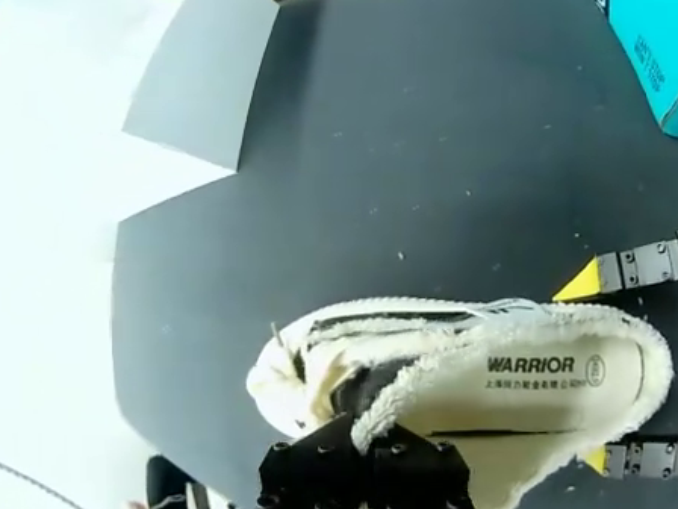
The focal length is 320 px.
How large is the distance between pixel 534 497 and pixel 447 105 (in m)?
0.295

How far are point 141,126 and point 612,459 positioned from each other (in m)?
0.403

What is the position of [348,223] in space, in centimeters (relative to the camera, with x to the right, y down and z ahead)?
(0.7, -2.4, 24.8)

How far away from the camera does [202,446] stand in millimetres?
314

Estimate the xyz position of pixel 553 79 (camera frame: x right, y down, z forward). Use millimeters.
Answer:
(157, -143, 177)

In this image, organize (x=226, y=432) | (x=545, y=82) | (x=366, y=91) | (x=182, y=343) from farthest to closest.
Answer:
1. (x=182, y=343)
2. (x=226, y=432)
3. (x=366, y=91)
4. (x=545, y=82)

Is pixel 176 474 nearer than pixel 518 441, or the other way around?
pixel 518 441

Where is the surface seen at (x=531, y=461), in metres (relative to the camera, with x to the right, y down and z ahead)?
(0.088, 0.091, 0.103)

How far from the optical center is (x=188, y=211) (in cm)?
37.1

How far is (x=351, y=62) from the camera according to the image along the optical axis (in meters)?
0.274

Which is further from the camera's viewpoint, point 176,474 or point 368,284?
point 176,474

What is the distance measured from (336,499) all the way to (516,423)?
120 millimetres

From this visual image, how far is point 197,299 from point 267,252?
119 mm

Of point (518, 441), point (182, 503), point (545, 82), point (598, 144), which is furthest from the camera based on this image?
point (182, 503)

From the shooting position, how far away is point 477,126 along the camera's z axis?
0.674ft

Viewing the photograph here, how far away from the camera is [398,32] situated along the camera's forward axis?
9.97 inches

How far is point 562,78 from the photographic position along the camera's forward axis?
6.84 inches

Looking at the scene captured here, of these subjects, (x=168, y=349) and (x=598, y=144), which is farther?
(x=168, y=349)

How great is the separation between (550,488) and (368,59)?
38.2cm

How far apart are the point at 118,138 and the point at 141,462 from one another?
175.7cm

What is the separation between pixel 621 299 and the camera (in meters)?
0.128

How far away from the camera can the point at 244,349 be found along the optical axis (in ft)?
0.944

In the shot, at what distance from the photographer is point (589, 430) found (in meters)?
0.109
